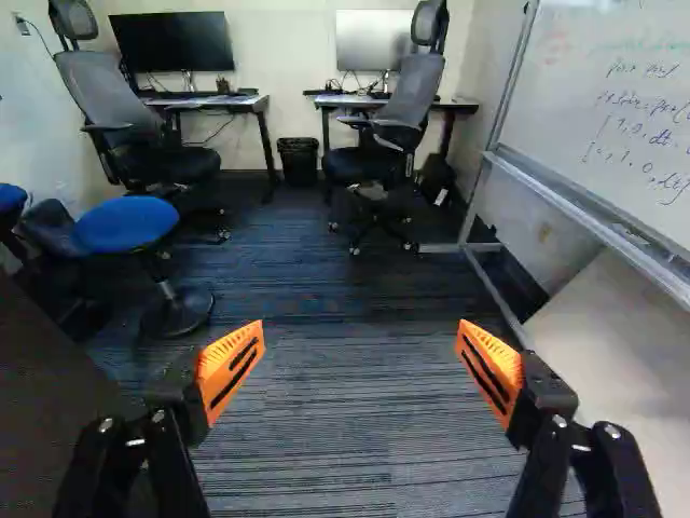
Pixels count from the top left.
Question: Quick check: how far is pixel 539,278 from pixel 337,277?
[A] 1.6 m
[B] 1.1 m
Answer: [B]

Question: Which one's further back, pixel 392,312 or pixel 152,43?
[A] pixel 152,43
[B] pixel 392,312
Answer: [A]

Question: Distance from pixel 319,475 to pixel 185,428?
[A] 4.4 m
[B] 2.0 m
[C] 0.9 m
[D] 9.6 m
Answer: [C]

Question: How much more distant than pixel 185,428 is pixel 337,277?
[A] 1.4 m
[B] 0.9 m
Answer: [A]

